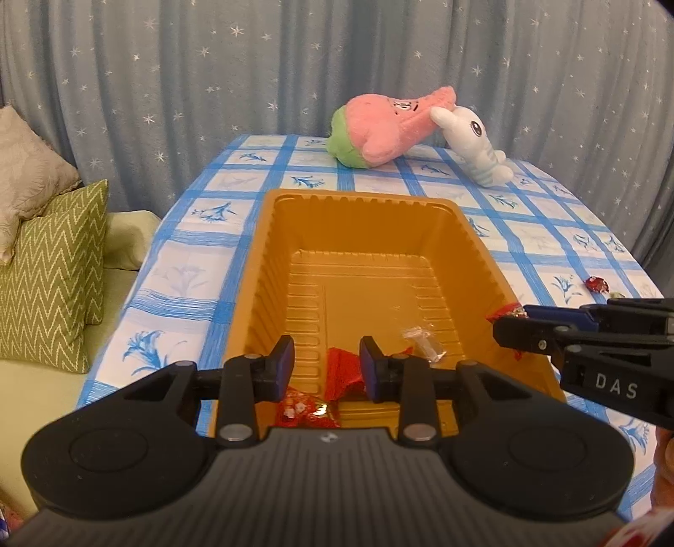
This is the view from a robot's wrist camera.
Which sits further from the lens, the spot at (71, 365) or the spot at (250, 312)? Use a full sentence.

Of the spot at (250, 312) and the spot at (71, 365), the more distant from the viewpoint is the spot at (71, 365).

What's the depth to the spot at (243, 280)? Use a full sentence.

The camera sees the spot at (243, 280) at a depth of 22.3 cm.

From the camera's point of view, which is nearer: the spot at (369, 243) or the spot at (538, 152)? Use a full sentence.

Between the spot at (369, 243) and the spot at (538, 152), the one more in the foreground is the spot at (369, 243).

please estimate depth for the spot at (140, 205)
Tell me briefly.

The spot at (140, 205) sits 88.8 cm from the camera.

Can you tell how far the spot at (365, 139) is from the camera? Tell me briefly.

The spot at (365, 139) is at a depth of 47.4 cm.

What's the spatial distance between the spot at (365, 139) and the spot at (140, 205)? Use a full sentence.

Between the spot at (365, 139) and the spot at (140, 205), the distance is 79.1 cm.

